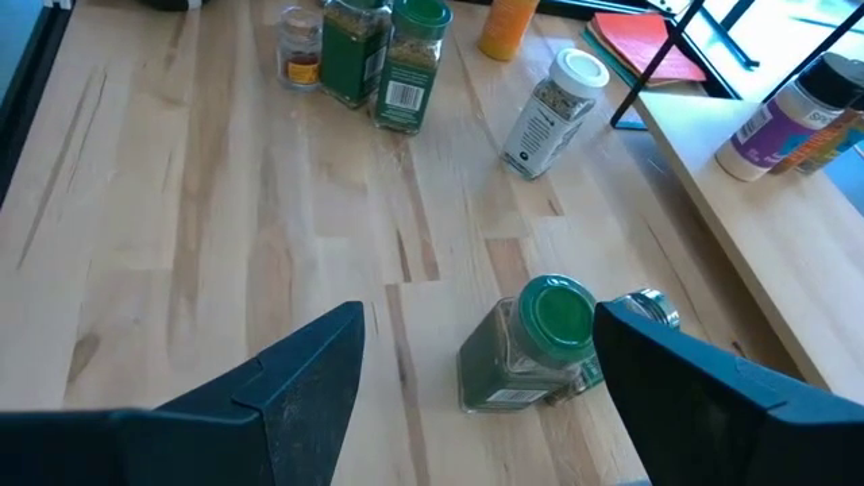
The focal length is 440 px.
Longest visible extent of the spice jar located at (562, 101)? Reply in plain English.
Looks like 11 centimetres.

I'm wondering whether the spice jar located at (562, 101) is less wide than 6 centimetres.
yes

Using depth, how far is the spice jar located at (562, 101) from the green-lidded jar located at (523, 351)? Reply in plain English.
I get 22 centimetres.

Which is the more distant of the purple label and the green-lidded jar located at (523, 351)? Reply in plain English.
The more distant is the purple label.

